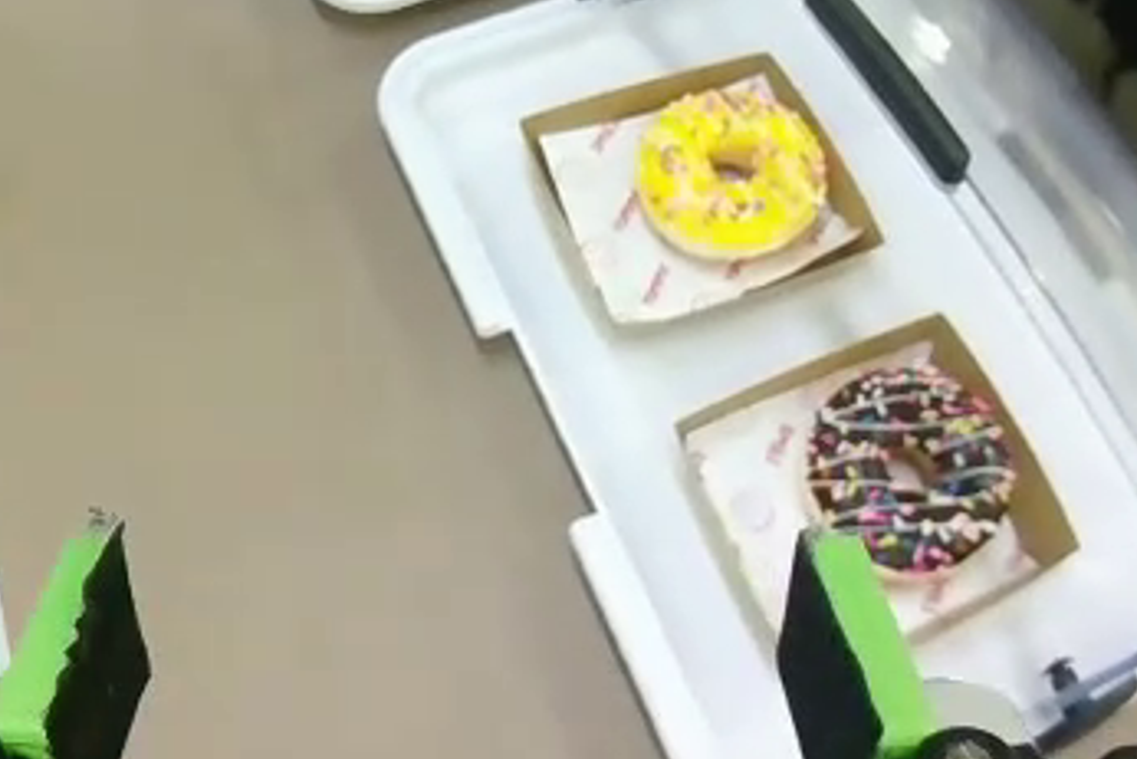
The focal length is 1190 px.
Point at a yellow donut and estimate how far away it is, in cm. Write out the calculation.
Pixel: (731, 165)
Endpoints: (639, 174), (826, 174)
Size in the image = 826 - 639 = 187 px
Physical size: about 9.2 cm
Depth = focal length * physical size / size in the image = 1190 * 9.2 / 187 = 58.5 cm
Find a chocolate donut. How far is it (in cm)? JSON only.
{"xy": [898, 425], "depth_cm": 47.1}
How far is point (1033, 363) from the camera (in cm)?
51.9
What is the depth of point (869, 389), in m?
0.48
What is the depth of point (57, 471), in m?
0.55
